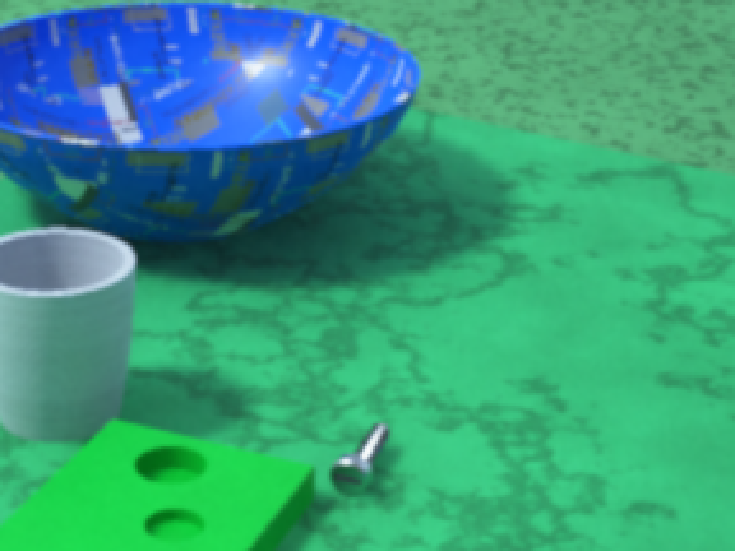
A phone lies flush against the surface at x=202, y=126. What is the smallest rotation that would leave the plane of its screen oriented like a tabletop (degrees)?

37 degrees.

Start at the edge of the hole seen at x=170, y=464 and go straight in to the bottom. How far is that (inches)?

0.3 inches.

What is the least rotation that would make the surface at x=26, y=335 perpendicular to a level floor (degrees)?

4 degrees.

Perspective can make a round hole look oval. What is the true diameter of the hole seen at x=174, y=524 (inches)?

0.6 inches.

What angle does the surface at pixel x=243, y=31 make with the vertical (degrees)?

25 degrees.

